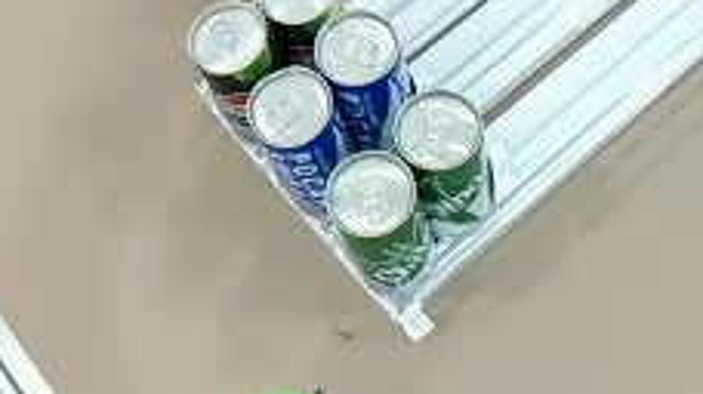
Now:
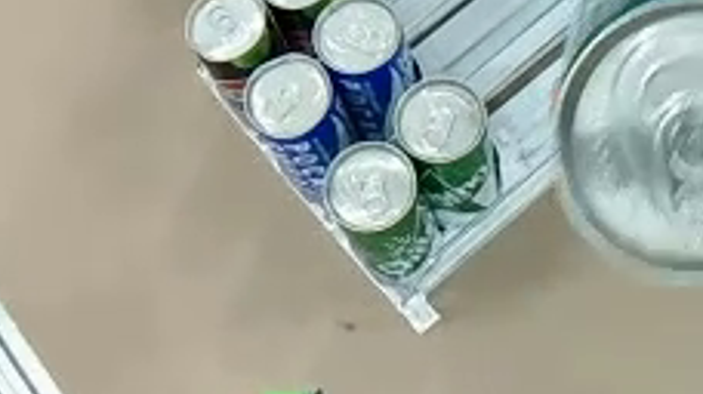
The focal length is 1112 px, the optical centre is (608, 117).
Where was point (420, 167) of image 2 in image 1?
[419, 176]
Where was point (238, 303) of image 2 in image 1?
[236, 312]
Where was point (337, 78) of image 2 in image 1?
[337, 90]
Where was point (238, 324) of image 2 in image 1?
[237, 333]
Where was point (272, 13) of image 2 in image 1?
[272, 28]
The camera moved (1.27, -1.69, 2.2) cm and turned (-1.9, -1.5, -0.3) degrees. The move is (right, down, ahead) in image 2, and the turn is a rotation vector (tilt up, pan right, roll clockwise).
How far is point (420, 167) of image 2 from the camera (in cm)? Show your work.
Same point in image 1: (419, 176)
Lens distortion: small
With the camera's turn undone = (419, 176) rotated by (1.9, 1.5, 0.3) degrees = (449, 138)
Parallax in x = 449 - 420 = 29 px
Pixels from centre = 449 - 608 = -159 px
Depth = (focal length × move right - pixels from centre × move ahead) / parallax = (1112 × 1.27 - (-159) × 2.2) / 29 = (1412.24 - (-349.8)) / 29 = 1762.04 / 29 = 60.8 cm
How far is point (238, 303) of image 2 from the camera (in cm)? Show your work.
Same point in image 1: (236, 312)
Lens distortion: too large to triangulate
Depth by eye ≈ 71.1 cm
